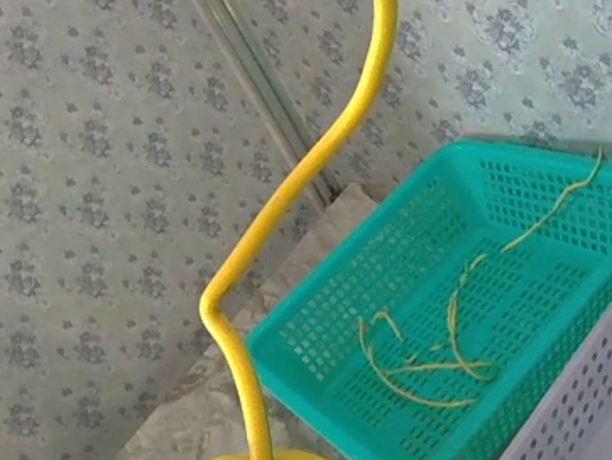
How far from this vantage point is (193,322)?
0.916m

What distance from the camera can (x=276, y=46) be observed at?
0.870 metres

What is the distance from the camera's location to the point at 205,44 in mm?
864

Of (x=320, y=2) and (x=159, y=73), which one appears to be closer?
(x=320, y=2)

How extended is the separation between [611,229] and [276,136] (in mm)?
482

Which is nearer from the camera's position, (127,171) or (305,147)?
(127,171)

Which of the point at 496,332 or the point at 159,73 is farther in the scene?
the point at 159,73

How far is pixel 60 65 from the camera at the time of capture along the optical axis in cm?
73.6

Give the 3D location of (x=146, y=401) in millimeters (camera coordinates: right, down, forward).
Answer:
(-217, 233, 879)

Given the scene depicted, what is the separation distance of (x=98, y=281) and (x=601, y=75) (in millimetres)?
593

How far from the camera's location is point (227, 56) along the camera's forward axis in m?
0.888

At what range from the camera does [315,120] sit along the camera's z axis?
93.9cm

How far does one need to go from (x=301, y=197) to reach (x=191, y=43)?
0.286m

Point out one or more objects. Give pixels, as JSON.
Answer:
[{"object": "teal mesh basket", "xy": [354, 339]}]

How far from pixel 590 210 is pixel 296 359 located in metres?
0.321

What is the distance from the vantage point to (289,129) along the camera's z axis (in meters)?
0.956

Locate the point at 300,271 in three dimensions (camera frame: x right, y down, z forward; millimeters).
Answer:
(-9, 56, 891)

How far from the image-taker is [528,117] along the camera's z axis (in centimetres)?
69.7
